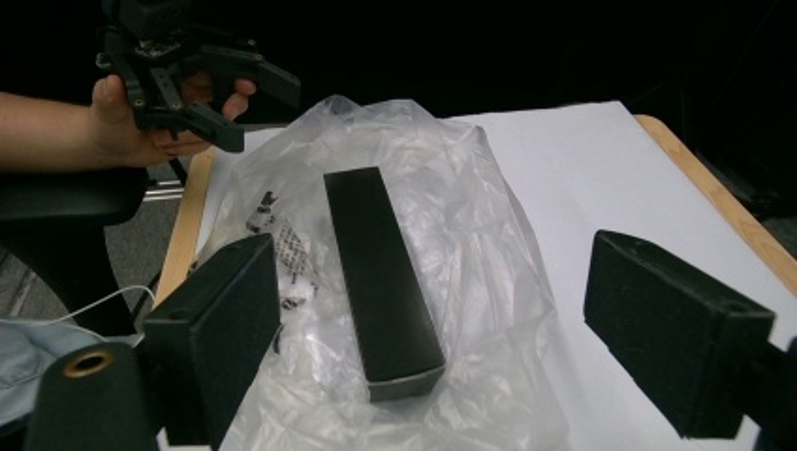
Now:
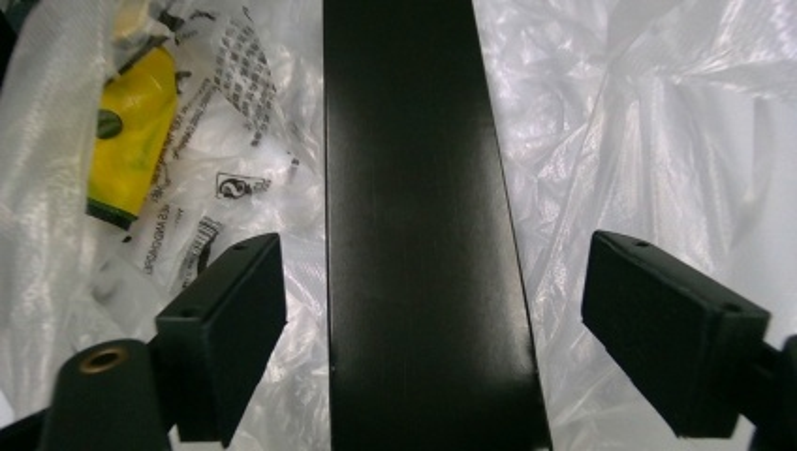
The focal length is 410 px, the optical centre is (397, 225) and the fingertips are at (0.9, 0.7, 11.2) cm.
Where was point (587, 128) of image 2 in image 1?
[455, 254]
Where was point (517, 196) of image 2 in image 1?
[430, 289]
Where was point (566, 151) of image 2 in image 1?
[448, 266]
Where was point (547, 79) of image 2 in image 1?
[436, 234]
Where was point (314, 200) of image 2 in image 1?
[330, 304]
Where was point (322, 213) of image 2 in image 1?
[335, 310]
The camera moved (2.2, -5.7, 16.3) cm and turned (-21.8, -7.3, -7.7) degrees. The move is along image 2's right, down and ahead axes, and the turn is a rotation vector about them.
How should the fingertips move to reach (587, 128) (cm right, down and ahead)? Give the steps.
Same point in image 1: (455, 254)
Lens distortion: small
With the camera's turn undone = (455, 254) rotated by (21.8, 7.3, 7.7) degrees = (520, 105)
Parallax in x = 520 - 587 = -67 px
Pixels from centre = 520 - 397 = 123 px
Depth = (focal length * move right - pixels from centre * move ahead) / parallax = (410 * 2.2 - 123 * 16.3) / (-67) = (902 - 2004.9) / (-67) = -1102.9 / (-67) = 16.5 cm
Right of the camera = (x - centre x) * depth / focal length = (587 - 397) * 16.5 / 410 = 7.6 cm
Down from the camera = (y - centre y) * depth / focal length = (128 - 225) * 16.5 / 410 = -3.9 cm
Offset = (right, down, depth) - fingertips = (7.6, -3.9, 16.5) - (0.9, 0.7, 11.2) = (6.7, -4.6, 5.3) cm
Between the fingers? no
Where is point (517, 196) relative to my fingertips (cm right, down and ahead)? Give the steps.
Same point in image 1: (430, 289)
Lens distortion: small
With the camera's turn undone = (430, 289) rotated by (21.8, 7.3, 7.7) degrees = (486, 139)
Parallax in y = 139 - 196 = -57 px
Pixels from centre = 139 - 225 = -86 px
Depth = (focal length * move down - pixels from centre * move ahead) / parallax = (410 * (-5.7) - (-86) * 16.3) / (-57) = (-2337 - (-1401.8)) / (-57) = -935.2 / (-57) = 16.4 cm
Right of the camera = (x - centre x) * depth / focal length = (517 - 397) * 16.4 / 410 = 4.8 cm
Down from the camera = (y - centre y) * depth / focal length = (196 - 225) * 16.4 / 410 = -1.2 cm
Offset = (right, down, depth) - fingertips = (4.8, -1.2, 16.4) - (0.9, 0.7, 11.2) = (3.9, -1.9, 5.2) cm
Between the fingers? no
